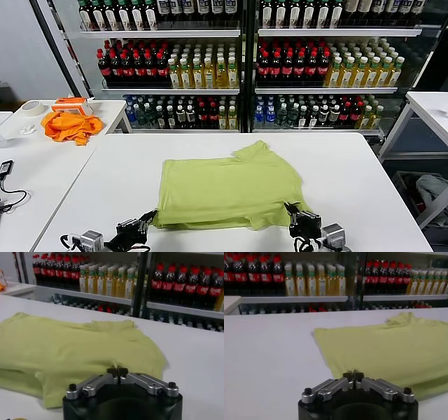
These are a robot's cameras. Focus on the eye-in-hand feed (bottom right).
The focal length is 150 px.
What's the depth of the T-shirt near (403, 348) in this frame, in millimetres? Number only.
397
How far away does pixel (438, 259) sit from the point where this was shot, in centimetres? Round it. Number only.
145
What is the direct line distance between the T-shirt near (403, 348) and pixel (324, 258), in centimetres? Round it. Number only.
111
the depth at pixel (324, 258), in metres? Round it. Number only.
1.24
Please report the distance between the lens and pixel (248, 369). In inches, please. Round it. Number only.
12
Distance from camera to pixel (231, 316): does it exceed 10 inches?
Yes
